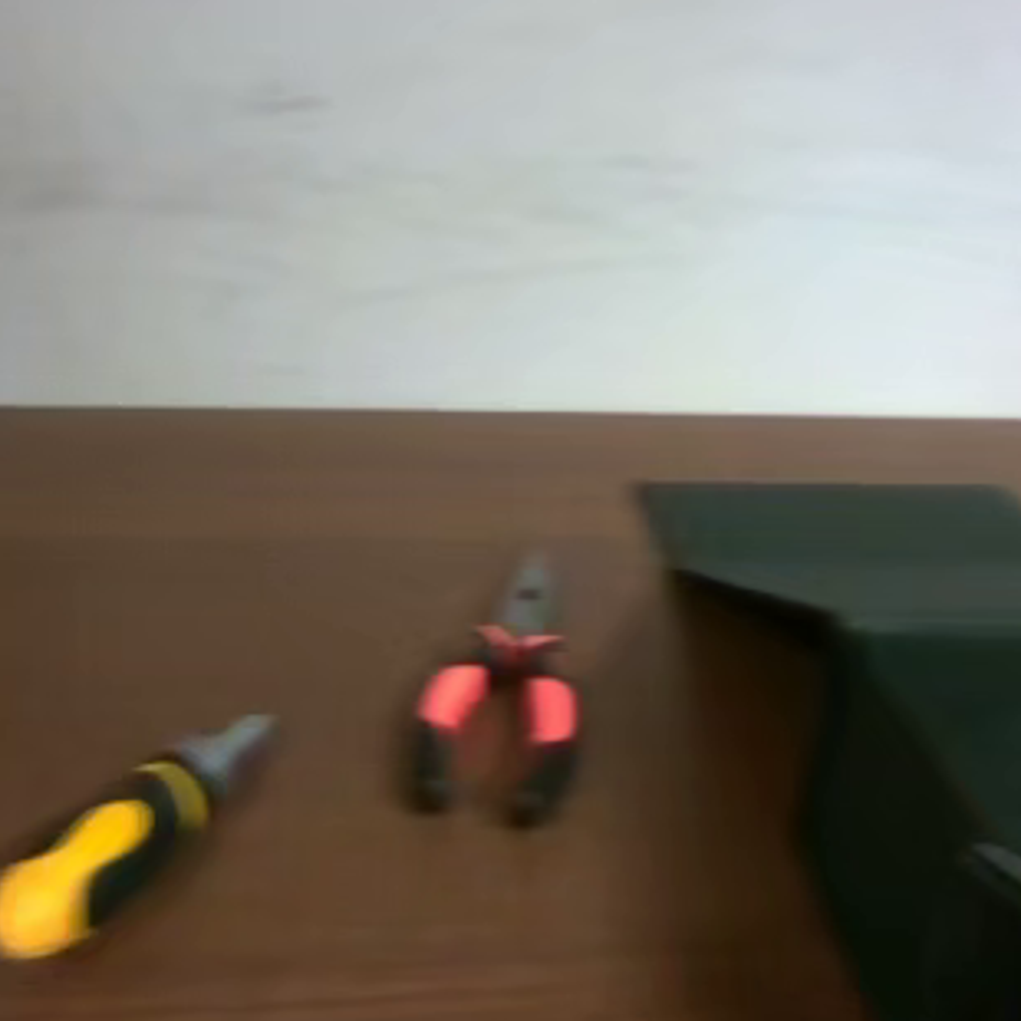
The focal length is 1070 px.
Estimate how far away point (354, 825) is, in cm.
33.6
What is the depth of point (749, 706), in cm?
39.6
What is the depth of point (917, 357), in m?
0.627
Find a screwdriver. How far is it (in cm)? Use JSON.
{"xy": [60, 890], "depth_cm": 27.3}
